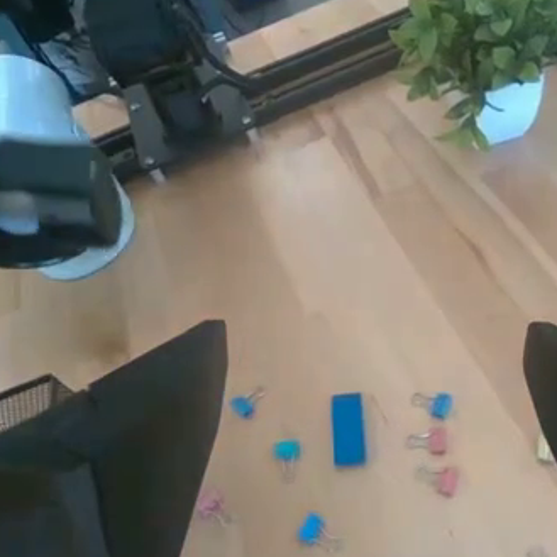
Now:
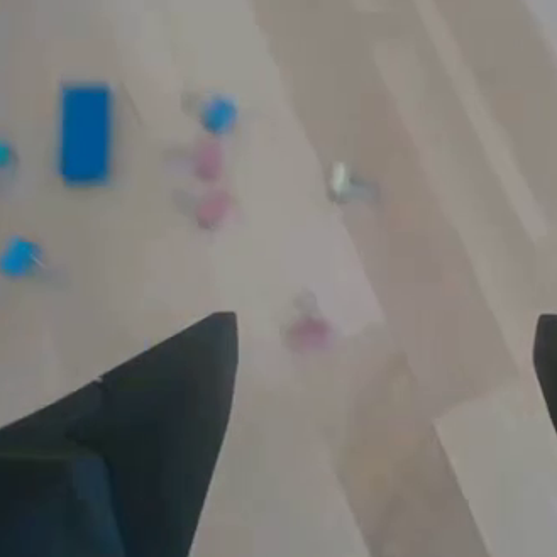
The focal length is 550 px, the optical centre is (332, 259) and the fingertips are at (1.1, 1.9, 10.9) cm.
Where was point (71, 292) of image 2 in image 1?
[351, 556]
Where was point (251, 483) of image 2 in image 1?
out of view
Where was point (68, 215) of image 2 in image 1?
[343, 494]
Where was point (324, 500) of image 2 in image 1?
out of view
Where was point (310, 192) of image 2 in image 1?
[523, 461]
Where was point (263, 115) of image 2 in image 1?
[473, 401]
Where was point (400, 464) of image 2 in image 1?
out of view
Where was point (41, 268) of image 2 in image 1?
[328, 538]
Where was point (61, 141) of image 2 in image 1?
[332, 437]
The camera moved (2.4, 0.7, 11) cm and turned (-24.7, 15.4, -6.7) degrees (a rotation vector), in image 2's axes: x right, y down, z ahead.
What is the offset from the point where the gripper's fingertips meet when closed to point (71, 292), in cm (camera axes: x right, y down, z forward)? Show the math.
Same point in image 1: (351, 556)
Lens distortion: small
Without the rotation = (351, 556) rotated by (24.7, -15.4, 6.7) degrees = (187, 290)
Shift in x = 187 − 71 = 116 px
Pixels from centre = 187 − 332 = -145 px
Depth = (focal length × move right − pixels from centre × move ahead) ÷ shift = (550 × 2.4 − (-145) × 11) ÷ 116 = (1320 − (-1595)) ÷ 116 = 2915 ÷ 116 = 25.1 cm
Right of the camera = (x − centre x) × depth ÷ focal length = (71 − 332) × 25.1 ÷ 550 = -11.9 cm
Down from the camera = (y − centre y) × depth ÷ focal length = (292 − 259) × 25.1 ÷ 550 = 1.5 cm
Offset = (right, down, depth) − fingertips = (-11.9, 1.5, 25.1) − (1.1, 1.9, 10.9) = (-13.0, -0.4, 14.2) cm
Is that point where the fingertips would close? no
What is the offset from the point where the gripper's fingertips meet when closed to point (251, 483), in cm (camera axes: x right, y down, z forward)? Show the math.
Same point in image 1: out of view, so can't triangulate
Estimated depth ≈ 23.3 cm
Right of the camera = (x − centre x) × depth ÷ focal length = (251 − 332) × 23.3 ÷ 550 = -3.4 cm
Down from the camera = (y − centre y) × depth ÷ focal length = (483 − 259) × 23.3 ÷ 550 = 9.5 cm
Offset = (right, down, depth) − fingertips = (-3.4, 9.5, 23.3) − (1.1, 1.9, 10.9) = (-4.5, 7.6, 12.4) cm
Is that point where the fingertips would close? no
